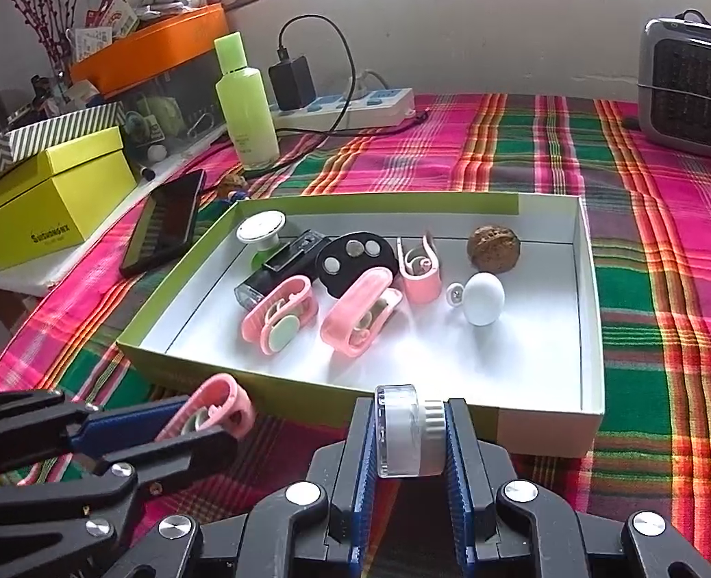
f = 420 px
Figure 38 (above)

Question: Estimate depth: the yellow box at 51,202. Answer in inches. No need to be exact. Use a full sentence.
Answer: The estimated depth of the yellow box at 51,202 from the camera is 16 inches.

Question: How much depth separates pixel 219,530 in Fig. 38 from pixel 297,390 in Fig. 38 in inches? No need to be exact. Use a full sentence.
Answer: Seen from the camera, pixel 297,390 in Fig. 38 lies further off than pixel 219,530 in Fig. 38 by about 4 inches.

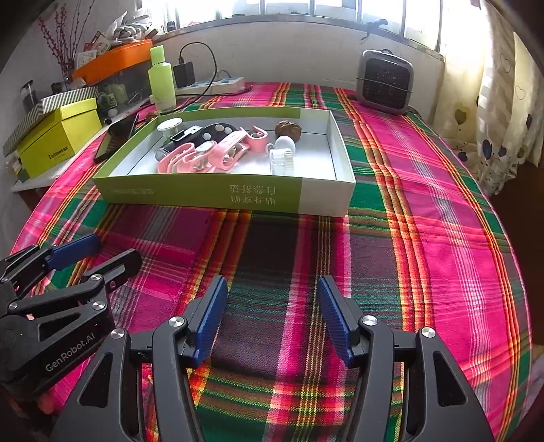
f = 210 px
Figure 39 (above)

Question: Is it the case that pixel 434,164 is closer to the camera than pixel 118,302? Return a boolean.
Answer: false

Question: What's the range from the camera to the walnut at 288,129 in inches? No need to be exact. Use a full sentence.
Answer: Seen from the camera, the walnut at 288,129 lies at a depth of 8 inches.

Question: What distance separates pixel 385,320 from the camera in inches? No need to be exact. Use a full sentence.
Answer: Measured from the camera, pixel 385,320 is 4 inches away.

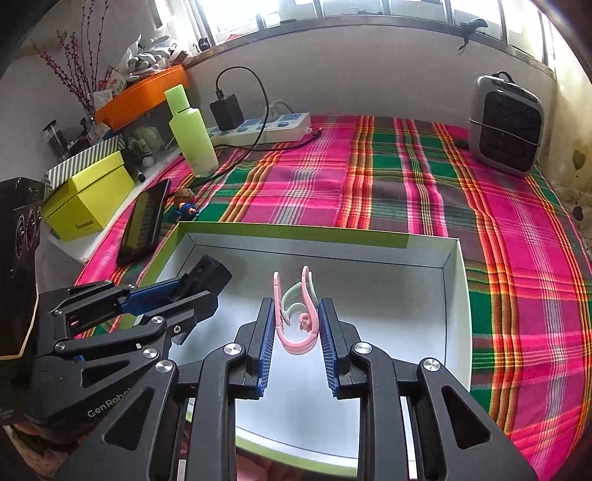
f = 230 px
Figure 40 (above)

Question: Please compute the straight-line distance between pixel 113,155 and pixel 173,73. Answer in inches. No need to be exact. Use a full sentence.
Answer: Pixel 173,73 lies at a distance from pixel 113,155 of about 10 inches.

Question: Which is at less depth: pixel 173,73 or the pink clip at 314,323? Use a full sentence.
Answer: Looking at pixel 173,73 and the pink clip at 314,323, what sits nearer the lens is the pink clip at 314,323.

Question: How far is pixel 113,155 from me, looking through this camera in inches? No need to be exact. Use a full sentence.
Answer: Looking through the camera, pixel 113,155 is about 13 inches away.

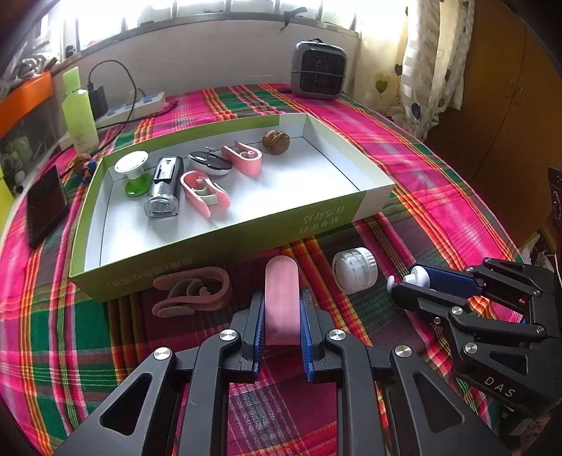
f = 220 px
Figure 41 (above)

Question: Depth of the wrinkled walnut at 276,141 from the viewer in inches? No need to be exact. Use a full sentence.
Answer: The wrinkled walnut at 276,141 is at a depth of 8 inches.

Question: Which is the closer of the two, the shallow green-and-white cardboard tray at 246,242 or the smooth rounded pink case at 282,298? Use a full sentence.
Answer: Of the shallow green-and-white cardboard tray at 246,242 and the smooth rounded pink case at 282,298, the shallower in depth is the smooth rounded pink case.

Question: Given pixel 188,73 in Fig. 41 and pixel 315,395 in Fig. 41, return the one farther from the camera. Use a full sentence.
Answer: Of pixel 188,73 in Fig. 41 and pixel 315,395 in Fig. 41, the one farther from the camera is pixel 188,73 in Fig. 41.

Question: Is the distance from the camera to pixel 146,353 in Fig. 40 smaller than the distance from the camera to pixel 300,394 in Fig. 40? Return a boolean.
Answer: true

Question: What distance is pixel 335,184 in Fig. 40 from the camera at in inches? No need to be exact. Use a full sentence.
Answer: Measured from the camera, pixel 335,184 in Fig. 40 is 9 inches away.

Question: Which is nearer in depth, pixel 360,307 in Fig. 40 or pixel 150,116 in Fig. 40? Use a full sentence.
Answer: In the comparison between pixel 360,307 in Fig. 40 and pixel 150,116 in Fig. 40, the closer to the camera is pixel 360,307 in Fig. 40.

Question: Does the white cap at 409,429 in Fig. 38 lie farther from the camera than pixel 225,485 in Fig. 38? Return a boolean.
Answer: false

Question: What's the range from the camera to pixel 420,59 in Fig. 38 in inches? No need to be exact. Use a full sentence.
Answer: Pixel 420,59 in Fig. 38 appears at a camera distance of 22 inches.

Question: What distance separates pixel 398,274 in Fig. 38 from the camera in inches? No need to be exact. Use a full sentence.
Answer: Pixel 398,274 in Fig. 38 is at a depth of 10 inches.

